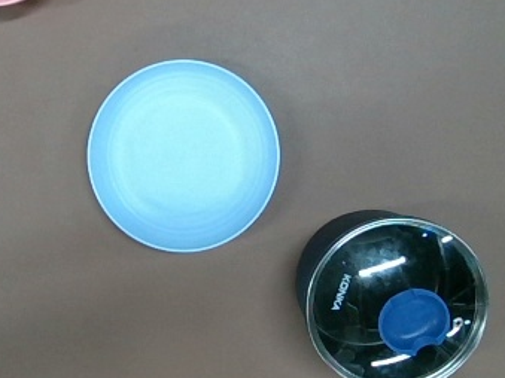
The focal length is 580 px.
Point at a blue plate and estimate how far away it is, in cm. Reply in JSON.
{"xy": [183, 155], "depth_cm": 61.8}
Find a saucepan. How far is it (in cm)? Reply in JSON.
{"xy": [395, 298], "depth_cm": 51.8}
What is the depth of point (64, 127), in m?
0.622
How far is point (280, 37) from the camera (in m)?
0.603
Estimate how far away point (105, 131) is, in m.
0.606
